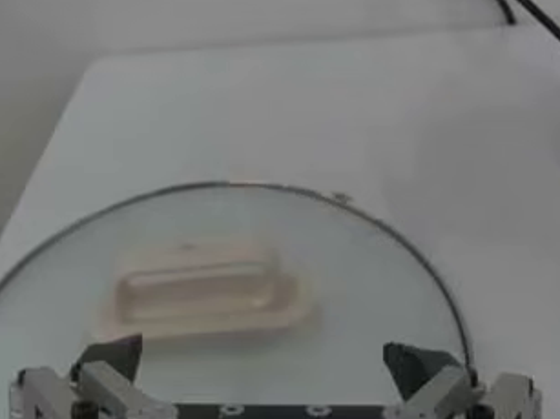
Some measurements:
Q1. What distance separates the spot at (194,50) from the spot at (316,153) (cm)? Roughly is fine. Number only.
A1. 24

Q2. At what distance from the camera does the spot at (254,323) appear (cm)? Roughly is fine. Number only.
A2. 31

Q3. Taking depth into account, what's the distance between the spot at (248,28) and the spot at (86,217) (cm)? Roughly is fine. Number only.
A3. 32

